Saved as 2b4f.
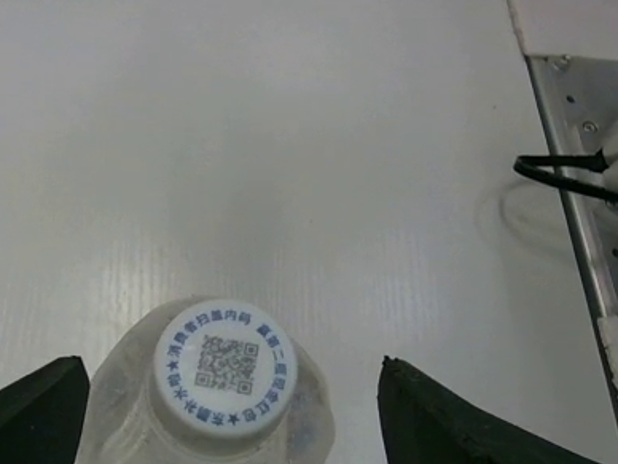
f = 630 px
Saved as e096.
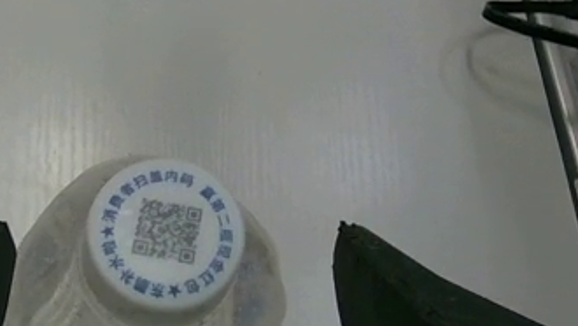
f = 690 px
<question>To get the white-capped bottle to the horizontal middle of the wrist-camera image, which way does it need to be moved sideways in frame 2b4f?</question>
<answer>right</answer>
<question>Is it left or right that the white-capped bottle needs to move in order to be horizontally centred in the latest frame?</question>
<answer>right</answer>
